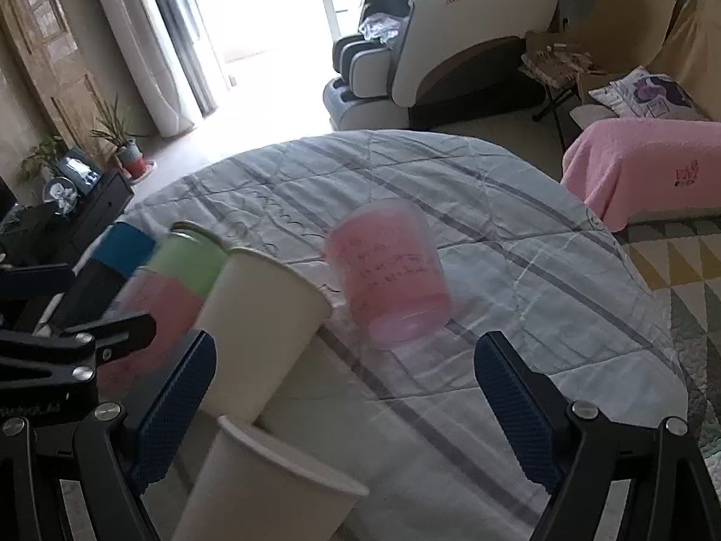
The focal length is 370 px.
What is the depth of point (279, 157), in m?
0.39
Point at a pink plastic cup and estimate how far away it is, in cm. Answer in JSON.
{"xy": [381, 250], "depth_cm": 19.6}
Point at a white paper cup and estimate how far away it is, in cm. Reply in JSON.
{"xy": [261, 312], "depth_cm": 18.3}
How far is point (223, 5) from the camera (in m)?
2.56
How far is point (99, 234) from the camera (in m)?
1.58
